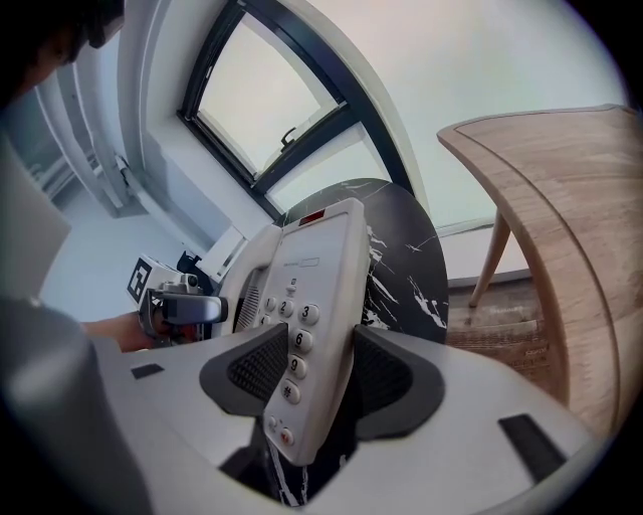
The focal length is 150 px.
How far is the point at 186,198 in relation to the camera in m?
0.934

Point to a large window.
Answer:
(262, 102)

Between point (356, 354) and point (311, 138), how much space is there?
0.833 m

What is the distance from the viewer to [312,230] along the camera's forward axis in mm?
133

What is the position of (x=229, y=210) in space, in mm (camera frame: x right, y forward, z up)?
(-616, 907, 290)

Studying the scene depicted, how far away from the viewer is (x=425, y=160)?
567 mm

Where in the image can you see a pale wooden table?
(563, 200)

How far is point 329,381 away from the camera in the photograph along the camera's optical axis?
7.8 cm

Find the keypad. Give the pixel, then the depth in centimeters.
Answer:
[298,338], 10.5 centimeters

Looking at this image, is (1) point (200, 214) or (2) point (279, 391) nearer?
(2) point (279, 391)

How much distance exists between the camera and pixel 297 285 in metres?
0.116

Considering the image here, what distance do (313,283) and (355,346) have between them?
5.3cm

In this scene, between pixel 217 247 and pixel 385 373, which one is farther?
pixel 217 247

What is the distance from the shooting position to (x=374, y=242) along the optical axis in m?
0.179

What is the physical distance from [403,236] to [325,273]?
0.333 feet

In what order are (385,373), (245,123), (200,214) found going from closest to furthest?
(385,373)
(245,123)
(200,214)

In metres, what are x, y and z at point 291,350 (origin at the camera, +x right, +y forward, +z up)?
(-0.023, 0.104, -0.074)

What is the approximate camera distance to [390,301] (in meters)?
0.120

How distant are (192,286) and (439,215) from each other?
1.086 metres

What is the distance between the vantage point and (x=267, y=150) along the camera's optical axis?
0.822m
